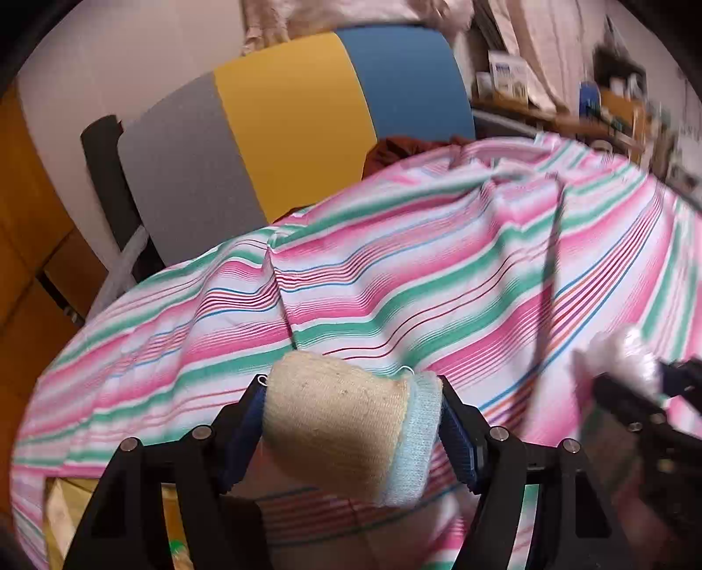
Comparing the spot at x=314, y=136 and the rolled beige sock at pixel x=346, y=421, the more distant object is the spot at x=314, y=136.
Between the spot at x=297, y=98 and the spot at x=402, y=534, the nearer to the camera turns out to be the spot at x=402, y=534.
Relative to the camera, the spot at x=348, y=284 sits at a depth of 9.2 inches.
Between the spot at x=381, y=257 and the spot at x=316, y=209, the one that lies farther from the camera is the spot at x=316, y=209.
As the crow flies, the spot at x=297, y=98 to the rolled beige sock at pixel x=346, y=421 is 30.1 inches.
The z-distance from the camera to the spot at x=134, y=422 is 6.7 inches.
